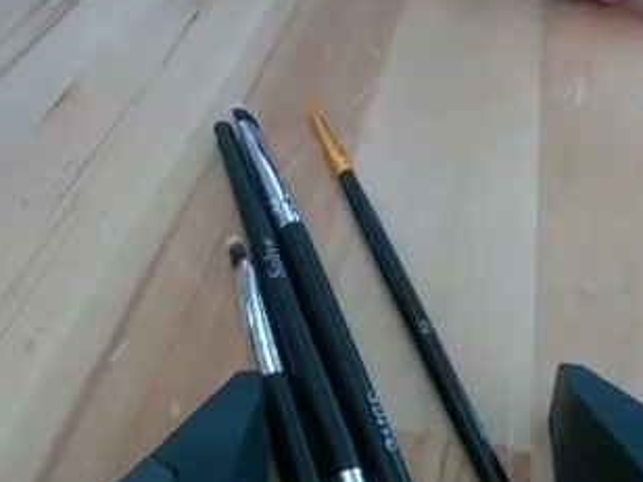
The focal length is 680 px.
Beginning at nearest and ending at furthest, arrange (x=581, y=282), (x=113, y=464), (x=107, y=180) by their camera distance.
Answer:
(x=113, y=464) → (x=581, y=282) → (x=107, y=180)

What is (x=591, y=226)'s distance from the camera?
14.0cm

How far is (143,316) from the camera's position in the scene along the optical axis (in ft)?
0.423

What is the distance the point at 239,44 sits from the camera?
0.204 m

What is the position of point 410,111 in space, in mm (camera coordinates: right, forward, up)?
(23, 175, 33)

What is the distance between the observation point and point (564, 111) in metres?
0.170

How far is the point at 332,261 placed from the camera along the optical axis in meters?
0.138

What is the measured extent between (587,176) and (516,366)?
5.7cm

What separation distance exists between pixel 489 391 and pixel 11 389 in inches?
3.26

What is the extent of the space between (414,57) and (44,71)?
107mm

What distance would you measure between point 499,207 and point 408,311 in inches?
1.50

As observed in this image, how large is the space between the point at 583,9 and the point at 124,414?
18.5cm

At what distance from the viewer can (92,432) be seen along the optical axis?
0.360ft

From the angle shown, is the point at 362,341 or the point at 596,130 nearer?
the point at 362,341

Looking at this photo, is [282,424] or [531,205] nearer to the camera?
[282,424]

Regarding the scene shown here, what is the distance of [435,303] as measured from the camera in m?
0.128

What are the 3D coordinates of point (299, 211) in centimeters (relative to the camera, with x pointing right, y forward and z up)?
(-0.5, 15.0, 0.6)

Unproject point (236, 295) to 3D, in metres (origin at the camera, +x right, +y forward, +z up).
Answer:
(-0.016, 0.132, -0.011)

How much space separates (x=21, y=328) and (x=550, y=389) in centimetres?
9.7

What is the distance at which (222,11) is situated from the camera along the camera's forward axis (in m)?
0.221

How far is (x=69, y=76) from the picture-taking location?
0.650ft

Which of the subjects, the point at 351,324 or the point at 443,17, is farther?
the point at 443,17

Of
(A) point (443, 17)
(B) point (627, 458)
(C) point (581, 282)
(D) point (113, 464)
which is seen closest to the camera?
(B) point (627, 458)
